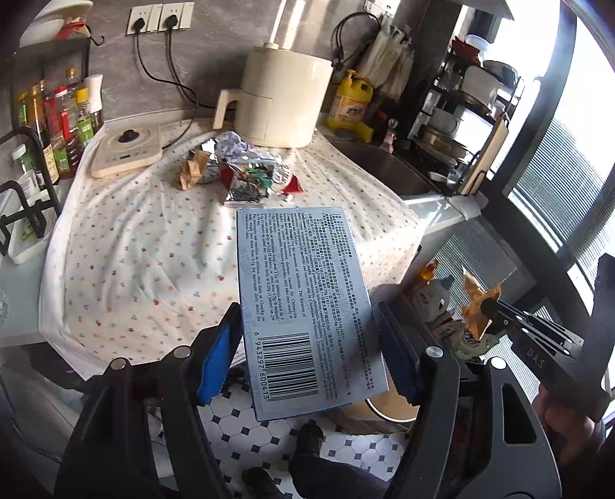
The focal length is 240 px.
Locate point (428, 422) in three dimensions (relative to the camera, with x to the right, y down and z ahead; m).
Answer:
(0.032, 0.046, 0.042)

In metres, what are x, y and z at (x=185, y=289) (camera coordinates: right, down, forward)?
(-0.146, 0.052, 0.255)

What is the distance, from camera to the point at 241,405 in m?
0.880

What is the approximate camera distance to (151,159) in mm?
382

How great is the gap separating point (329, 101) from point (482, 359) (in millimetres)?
1324

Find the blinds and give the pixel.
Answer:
[546, 180]

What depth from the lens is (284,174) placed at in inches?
17.28

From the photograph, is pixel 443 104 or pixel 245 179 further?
pixel 443 104

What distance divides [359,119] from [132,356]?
97.7 centimetres

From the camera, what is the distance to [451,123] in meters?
0.664

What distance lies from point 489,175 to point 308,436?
4.401 feet

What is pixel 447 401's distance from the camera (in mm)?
48

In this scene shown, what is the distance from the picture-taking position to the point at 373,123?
0.863 metres

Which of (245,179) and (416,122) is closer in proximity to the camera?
(245,179)

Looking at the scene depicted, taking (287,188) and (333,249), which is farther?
(287,188)

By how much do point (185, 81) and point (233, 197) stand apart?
0.470 m

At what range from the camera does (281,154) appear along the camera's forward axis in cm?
54.8

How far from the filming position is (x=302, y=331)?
0.326ft
